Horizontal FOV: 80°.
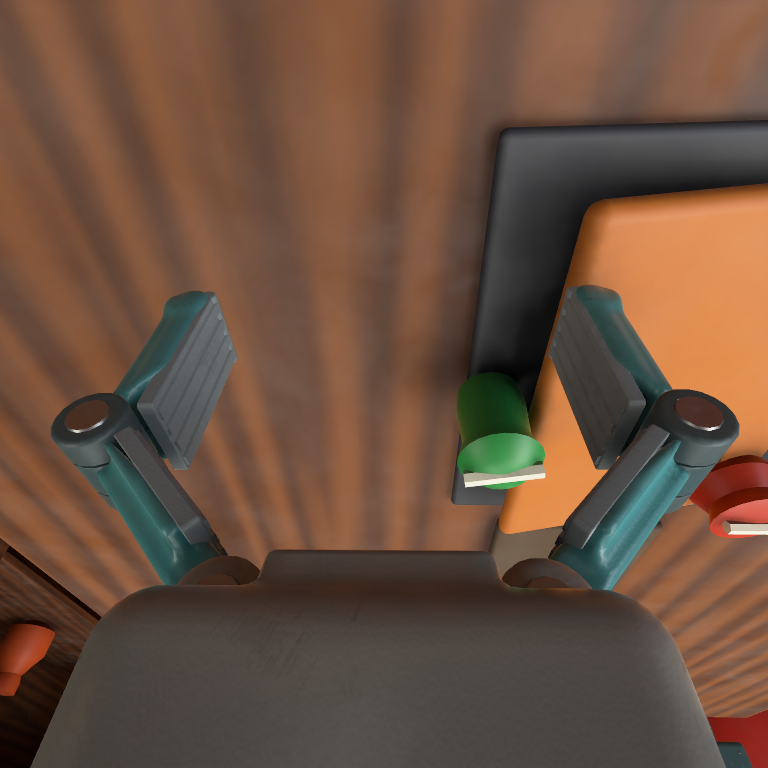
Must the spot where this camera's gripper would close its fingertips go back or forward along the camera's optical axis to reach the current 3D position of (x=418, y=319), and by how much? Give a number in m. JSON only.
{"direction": "forward", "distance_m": 0.047}

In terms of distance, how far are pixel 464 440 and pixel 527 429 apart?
23mm

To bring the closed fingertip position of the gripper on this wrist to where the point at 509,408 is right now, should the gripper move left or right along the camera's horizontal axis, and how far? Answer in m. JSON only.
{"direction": "right", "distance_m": 0.045}

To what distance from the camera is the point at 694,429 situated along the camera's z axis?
87 millimetres

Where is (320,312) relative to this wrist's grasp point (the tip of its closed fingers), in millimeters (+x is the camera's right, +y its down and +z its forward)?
(-27, -10, 46)

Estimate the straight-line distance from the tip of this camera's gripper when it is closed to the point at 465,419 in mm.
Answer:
60

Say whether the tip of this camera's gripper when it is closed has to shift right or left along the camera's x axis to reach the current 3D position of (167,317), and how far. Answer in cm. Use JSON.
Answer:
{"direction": "left", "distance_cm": 5.8}

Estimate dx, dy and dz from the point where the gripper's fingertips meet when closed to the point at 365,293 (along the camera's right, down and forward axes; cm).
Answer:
(-0.9, -1.6, 3.9)

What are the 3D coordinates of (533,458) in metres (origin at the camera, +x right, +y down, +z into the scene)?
(0.053, 0.026, 0.162)

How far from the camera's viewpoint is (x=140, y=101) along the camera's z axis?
0.429ft

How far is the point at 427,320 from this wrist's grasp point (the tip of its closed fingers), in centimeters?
5.0

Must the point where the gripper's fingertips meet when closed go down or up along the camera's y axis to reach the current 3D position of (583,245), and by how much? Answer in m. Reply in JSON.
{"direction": "up", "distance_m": 0.020}

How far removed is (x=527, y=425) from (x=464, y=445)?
2.6 cm

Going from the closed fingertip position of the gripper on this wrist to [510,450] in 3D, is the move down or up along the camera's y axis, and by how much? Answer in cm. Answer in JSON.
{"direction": "down", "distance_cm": 4.1}

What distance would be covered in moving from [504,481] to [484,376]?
0.140 feet

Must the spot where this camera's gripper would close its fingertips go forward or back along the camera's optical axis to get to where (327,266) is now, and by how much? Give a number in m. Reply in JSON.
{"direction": "forward", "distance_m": 0.031}

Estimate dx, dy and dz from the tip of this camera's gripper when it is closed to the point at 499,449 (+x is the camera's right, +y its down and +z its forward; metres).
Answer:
(0.038, 0.041, 0.024)

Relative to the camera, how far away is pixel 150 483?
0.083m

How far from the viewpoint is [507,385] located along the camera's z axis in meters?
0.179

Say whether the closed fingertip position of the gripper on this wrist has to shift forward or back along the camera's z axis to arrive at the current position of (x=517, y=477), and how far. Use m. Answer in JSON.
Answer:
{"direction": "forward", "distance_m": 0.027}
